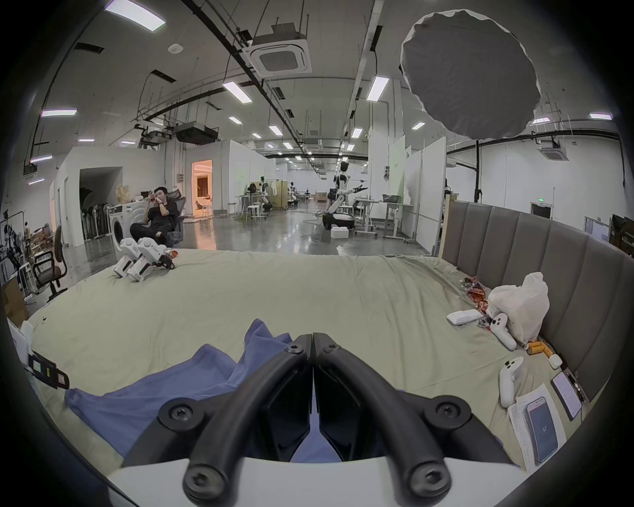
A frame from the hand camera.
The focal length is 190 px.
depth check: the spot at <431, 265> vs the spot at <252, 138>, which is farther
The spot at <252, 138>.
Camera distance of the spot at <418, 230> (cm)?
306.1 cm.
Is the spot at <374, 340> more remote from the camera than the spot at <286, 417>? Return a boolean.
True
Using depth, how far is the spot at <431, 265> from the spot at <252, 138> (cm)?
782.0 cm.
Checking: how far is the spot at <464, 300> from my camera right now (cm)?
51.6 cm.
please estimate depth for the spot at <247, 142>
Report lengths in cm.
625.7 cm.
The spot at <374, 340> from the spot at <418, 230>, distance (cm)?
321.0 cm.
